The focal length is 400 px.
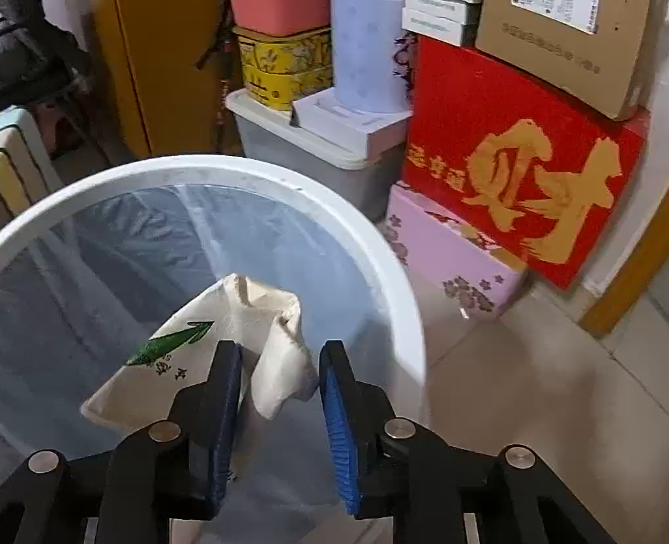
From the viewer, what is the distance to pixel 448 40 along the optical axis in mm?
520

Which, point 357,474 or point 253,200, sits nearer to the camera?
point 357,474

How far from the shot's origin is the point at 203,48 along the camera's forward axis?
77.2 cm

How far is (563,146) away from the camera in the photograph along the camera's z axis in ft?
1.604

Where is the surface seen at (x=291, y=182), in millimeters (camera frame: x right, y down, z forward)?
(-22, -46, 204)

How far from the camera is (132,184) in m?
0.214

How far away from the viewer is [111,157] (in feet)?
3.220

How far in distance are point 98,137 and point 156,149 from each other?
0.307m

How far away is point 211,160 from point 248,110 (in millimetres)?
688

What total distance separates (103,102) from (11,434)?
103.7 centimetres

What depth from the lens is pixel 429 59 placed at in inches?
22.46

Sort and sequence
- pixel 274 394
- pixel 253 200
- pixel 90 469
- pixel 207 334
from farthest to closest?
pixel 253 200, pixel 207 334, pixel 274 394, pixel 90 469

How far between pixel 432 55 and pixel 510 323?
539 millimetres

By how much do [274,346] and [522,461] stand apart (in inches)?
2.65

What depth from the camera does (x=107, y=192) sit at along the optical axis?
21.0 centimetres

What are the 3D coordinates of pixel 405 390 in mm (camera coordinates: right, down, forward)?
(25, 40, 133)

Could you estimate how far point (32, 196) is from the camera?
0.996ft

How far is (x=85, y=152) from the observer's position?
3.563 feet

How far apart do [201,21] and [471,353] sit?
2.937ft

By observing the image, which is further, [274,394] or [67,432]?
[67,432]

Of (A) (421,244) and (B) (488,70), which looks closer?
(B) (488,70)

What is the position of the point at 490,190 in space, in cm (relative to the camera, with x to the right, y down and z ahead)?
(26.8, -13.3, 63.7)

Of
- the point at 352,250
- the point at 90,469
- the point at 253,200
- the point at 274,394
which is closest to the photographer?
the point at 90,469
